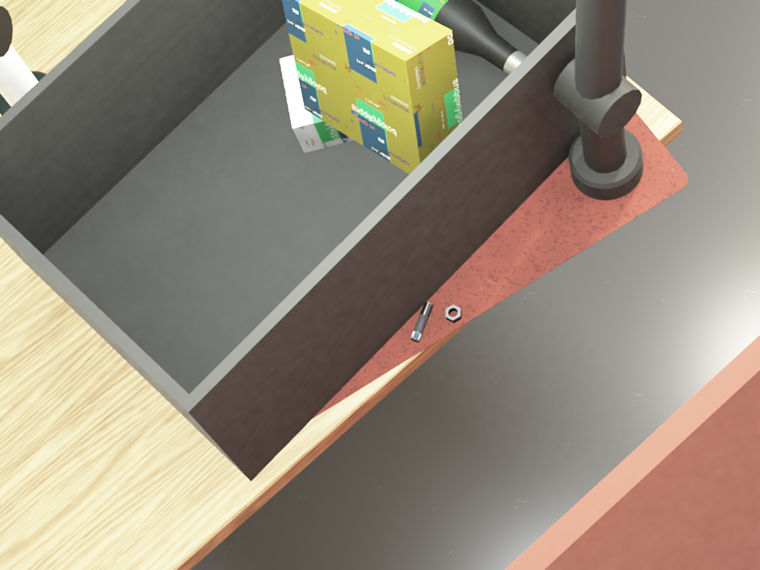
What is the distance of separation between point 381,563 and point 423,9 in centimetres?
106.9

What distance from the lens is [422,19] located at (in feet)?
5.041

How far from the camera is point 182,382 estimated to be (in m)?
1.690

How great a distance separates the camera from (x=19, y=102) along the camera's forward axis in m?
1.618

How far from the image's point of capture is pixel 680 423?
116.8 cm

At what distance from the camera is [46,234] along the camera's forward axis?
1773 millimetres

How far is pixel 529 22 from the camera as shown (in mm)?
1752

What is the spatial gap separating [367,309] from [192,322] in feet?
0.791

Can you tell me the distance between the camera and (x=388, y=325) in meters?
1.642

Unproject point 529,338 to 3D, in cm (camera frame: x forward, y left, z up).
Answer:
(262.0, -25.4, -9.1)

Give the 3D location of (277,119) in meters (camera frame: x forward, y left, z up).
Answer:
(1.807, 0.120, 0.194)

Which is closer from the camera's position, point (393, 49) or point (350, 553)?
point (393, 49)

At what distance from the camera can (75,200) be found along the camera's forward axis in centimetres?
177.4

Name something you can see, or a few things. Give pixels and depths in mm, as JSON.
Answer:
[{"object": "box", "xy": [376, 74], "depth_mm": 1546}, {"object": "battery", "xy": [421, 322], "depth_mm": 1656}]

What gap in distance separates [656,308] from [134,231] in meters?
1.113

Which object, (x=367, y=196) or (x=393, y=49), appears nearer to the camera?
(x=393, y=49)

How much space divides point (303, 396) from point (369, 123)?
11.54 inches

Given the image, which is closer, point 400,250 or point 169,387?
point 169,387
